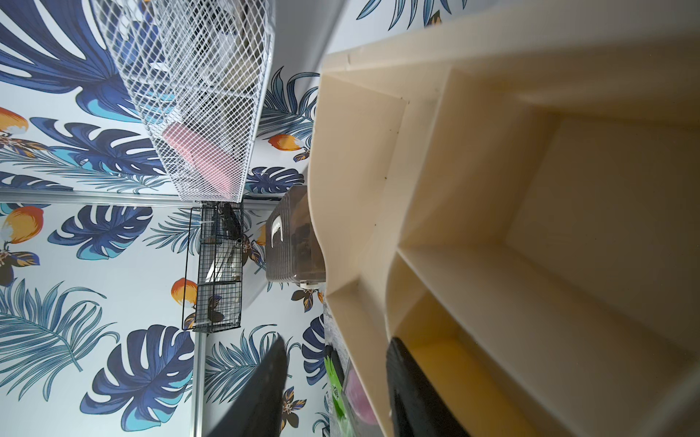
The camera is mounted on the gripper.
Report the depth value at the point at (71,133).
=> 465 mm, roughly.
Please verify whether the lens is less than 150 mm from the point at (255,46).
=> No.
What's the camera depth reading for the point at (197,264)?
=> The depth is 787 mm.
